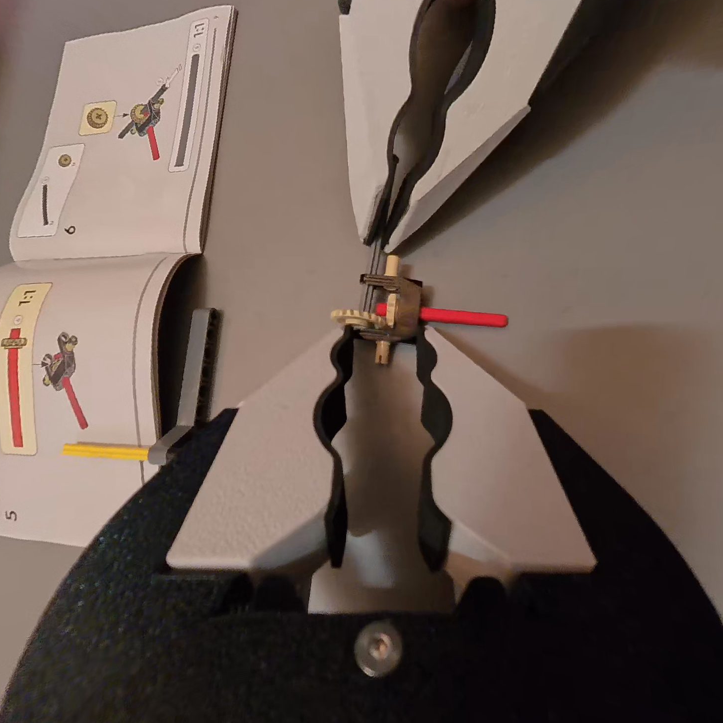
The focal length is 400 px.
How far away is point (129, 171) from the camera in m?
0.207

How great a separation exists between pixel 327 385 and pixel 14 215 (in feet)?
0.735

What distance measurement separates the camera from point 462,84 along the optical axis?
0.127 m

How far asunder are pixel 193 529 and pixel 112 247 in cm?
17.5

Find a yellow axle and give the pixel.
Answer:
(109, 451)

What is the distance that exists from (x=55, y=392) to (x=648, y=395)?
0.221 meters

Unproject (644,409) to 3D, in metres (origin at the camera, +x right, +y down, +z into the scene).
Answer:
(0.096, 0.017, 0.128)

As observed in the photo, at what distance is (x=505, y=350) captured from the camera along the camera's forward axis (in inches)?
5.69

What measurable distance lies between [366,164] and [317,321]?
2.42 inches

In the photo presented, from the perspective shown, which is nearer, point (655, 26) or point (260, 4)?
point (655, 26)

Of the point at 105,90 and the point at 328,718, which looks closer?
the point at 328,718

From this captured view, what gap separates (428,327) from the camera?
0.141 m

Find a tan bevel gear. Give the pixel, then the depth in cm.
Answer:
[353,317], 14.0 cm

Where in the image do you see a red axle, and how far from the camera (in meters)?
[465, 318], 0.145 meters

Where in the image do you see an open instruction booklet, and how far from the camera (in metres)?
[112, 258], 0.193 metres

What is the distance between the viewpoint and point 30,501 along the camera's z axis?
0.172 meters

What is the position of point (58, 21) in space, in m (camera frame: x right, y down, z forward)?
(-0.174, -0.196, 0.250)

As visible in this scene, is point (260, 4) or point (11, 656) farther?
point (260, 4)

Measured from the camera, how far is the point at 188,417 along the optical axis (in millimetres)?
161

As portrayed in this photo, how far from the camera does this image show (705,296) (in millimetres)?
131

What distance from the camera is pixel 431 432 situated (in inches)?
4.22
